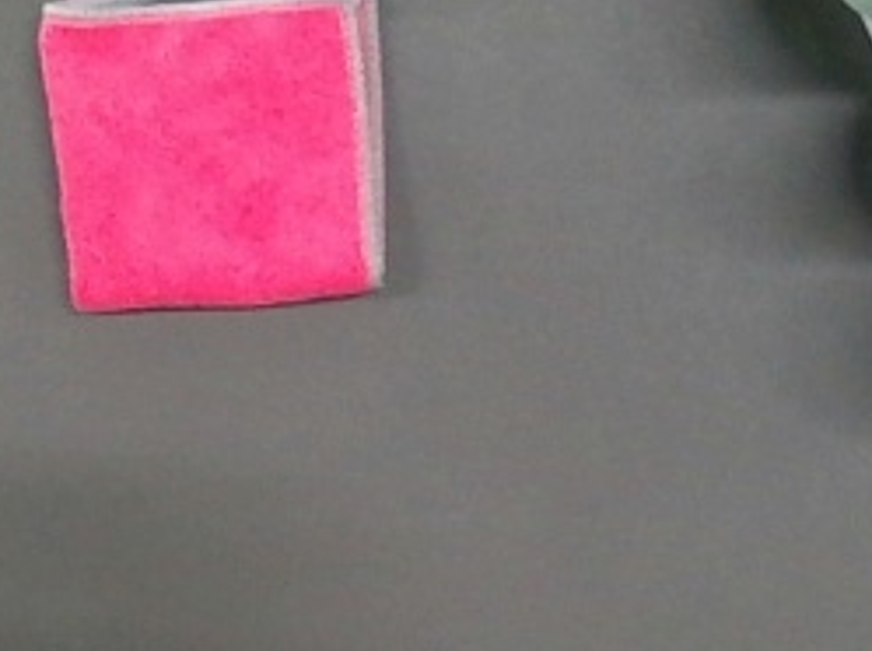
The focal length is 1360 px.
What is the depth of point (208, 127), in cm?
50.9
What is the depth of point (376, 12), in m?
0.511
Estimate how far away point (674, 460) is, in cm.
54.1
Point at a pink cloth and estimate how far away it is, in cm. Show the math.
Pixel: (218, 134)
Edge pixels: (57, 152), (378, 130)
Span in the image = √((378 - 57)² + (152 - 130)²) = 322 px
Physical span ≈ 12.1 cm
Depth = focal length × physical span / span in the image = 1360 × 12.1 / 322 = 51.1 cm
